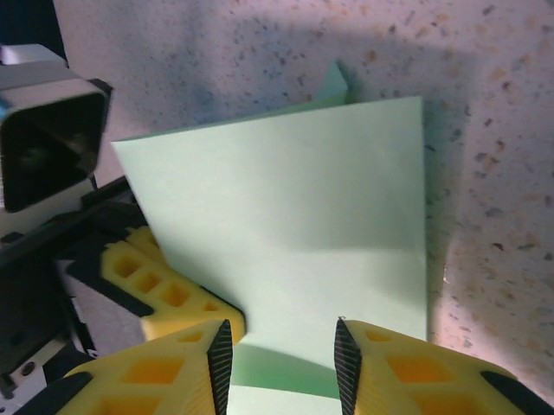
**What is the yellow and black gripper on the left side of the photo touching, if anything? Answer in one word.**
Paper

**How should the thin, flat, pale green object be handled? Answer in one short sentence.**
Pinch it gently by an edge so it doesn't crease or tear.

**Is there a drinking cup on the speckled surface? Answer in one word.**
No

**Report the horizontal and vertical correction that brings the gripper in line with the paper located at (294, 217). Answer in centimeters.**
right: 0.4, then up: 2.3

